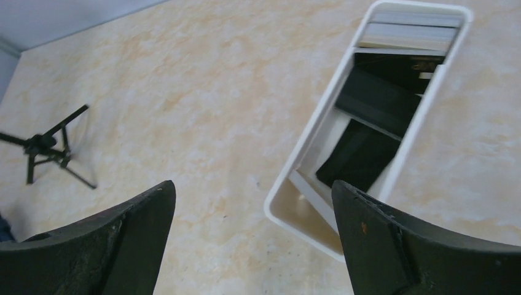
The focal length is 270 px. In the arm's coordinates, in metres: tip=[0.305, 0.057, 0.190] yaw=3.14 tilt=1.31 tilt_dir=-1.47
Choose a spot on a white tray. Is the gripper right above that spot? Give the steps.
White tray: pixel (297, 204)
Spot straight below the gripper: (302, 219)
Gap right in the image ≈ -0.004 m
Gap up in the image ≈ 0.015 m
Image right, in the arm's axes = (cos(yaw), sin(yaw)) = (cos(3.14), sin(3.14)) = (-1.000, 0.002)
Image up, in the arm's axes = (-sin(yaw), cos(yaw)) = (-0.002, -1.000)
Move = gap right × image right + gap up × image up = -0.004 × (-1.000, 0.002) + 0.015 × (-0.002, -1.000) = (0.004, -0.015) m
New position = tip + move = (0.305, 0.057) + (0.004, -0.015) = (0.309, 0.042) m
Distance to move = √(0.004² + (-0.015)²) = 0.016 m
Lined up (within 0.02 m)? 0.016 < 0.02, so yes
